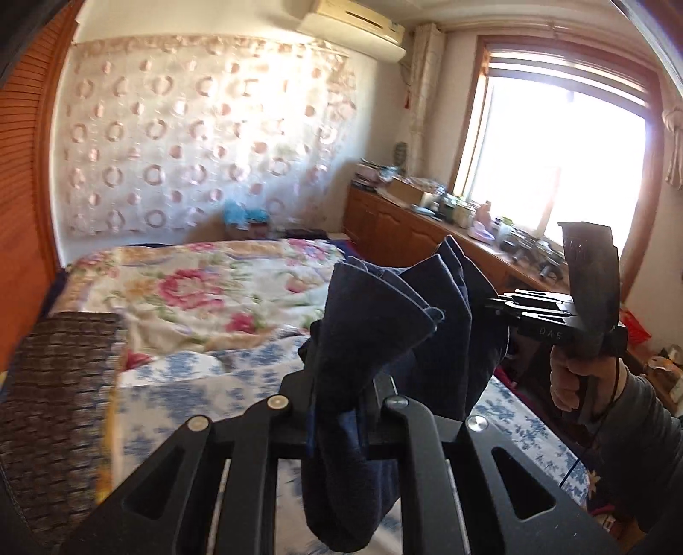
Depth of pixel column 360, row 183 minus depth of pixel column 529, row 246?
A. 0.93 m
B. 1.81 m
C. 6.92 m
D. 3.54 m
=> A.
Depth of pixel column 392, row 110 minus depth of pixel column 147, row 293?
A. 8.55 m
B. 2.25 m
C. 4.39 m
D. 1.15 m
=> D.
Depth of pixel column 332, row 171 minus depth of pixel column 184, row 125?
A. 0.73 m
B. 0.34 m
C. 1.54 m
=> A.
